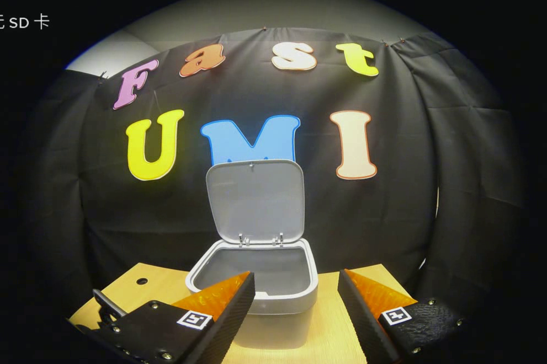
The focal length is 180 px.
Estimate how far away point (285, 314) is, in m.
0.203
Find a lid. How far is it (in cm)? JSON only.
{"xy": [254, 188], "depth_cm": 33.2}
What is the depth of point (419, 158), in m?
0.604
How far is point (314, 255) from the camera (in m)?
0.661
